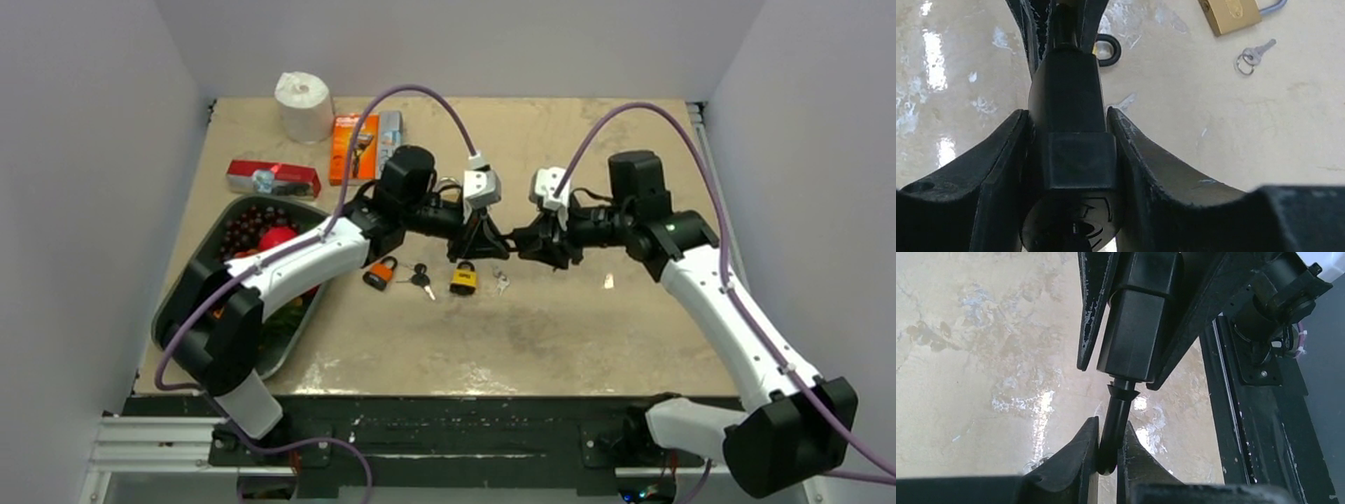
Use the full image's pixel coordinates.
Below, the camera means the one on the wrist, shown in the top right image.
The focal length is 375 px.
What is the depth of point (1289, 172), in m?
0.37
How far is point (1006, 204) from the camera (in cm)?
9.1
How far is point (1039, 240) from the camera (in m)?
0.11
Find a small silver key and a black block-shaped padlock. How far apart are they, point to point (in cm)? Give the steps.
Small silver key: at (1254, 58), depth ≈ 39.5 cm
Black block-shaped padlock: at (1070, 165), depth ≈ 9.3 cm
Offset across the image ≈ 19.9 cm
Depth offset = 39.5 - 9.3 = 30.2 cm
Straight-line distance = sqrt(offset across the image^2 + depth offset^2) = sqrt(19.9^2 + 30.2^2) = 36.2 cm
